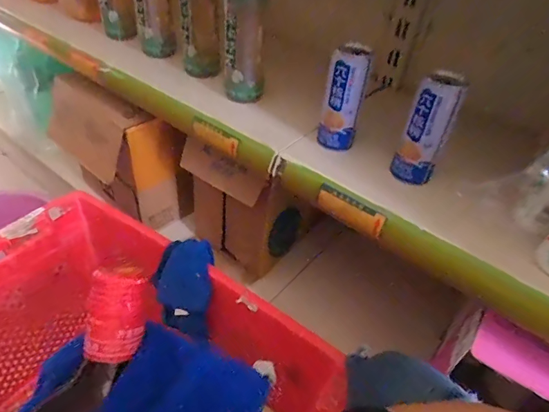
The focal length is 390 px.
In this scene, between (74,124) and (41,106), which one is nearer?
(74,124)

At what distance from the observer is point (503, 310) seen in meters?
0.43

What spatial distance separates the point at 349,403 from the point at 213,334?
0.906 feet

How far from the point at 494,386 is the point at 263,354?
0.31 metres

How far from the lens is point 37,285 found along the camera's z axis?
731 mm

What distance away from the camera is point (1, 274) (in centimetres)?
64.2

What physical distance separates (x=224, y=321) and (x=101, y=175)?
398mm

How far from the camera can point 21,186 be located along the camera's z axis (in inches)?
63.88

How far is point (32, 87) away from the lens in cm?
103.7

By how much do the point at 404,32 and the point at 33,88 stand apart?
0.93m

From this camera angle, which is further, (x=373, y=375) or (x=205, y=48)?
(x=205, y=48)

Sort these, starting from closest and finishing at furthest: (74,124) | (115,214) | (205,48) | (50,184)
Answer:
(205,48) → (115,214) → (74,124) → (50,184)

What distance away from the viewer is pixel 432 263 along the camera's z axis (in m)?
0.46

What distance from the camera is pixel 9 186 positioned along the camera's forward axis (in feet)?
5.40

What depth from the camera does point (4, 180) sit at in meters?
1.64

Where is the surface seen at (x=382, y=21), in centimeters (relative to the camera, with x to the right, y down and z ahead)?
(19.5, -33.5, 71.1)

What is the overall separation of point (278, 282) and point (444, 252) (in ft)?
1.62

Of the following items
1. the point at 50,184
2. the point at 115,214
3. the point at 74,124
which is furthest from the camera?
the point at 50,184

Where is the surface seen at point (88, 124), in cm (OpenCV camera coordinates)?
(-37.8, -16.6, 79.4)

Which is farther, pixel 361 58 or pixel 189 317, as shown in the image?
pixel 189 317

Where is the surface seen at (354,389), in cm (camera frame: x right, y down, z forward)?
(9.0, 20.6, 44.0)

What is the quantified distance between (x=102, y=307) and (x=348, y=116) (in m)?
0.41

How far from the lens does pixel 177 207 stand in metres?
0.95
